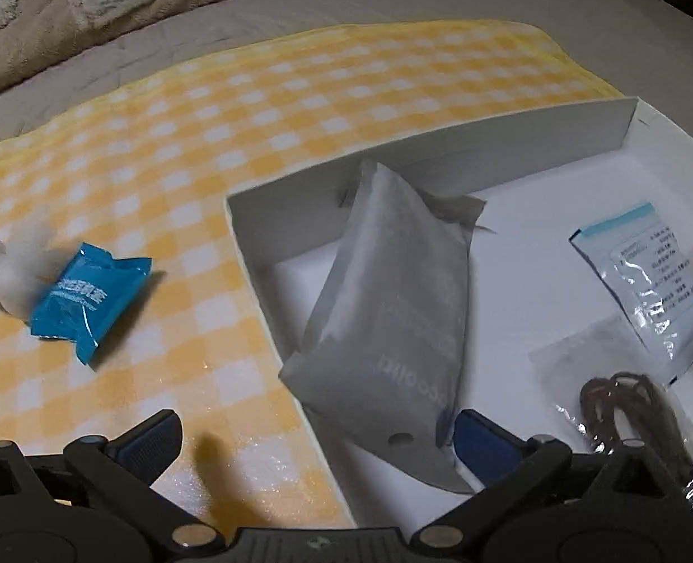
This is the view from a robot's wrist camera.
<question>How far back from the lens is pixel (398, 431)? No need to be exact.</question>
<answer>130 mm</answer>
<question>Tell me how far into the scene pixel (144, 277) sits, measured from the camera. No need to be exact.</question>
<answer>203 mm</answer>
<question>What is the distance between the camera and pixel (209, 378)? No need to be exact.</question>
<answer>176 mm</answer>
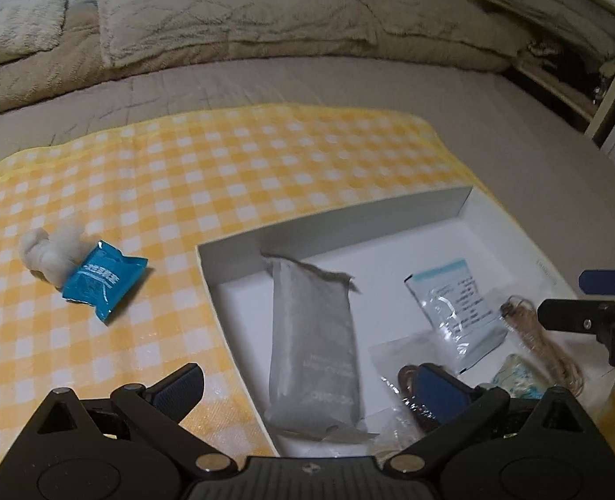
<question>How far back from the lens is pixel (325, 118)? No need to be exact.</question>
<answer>490 mm</answer>
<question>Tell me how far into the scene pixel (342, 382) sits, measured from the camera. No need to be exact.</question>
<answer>197 mm</answer>
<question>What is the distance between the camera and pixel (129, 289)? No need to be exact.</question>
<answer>248 mm</answer>
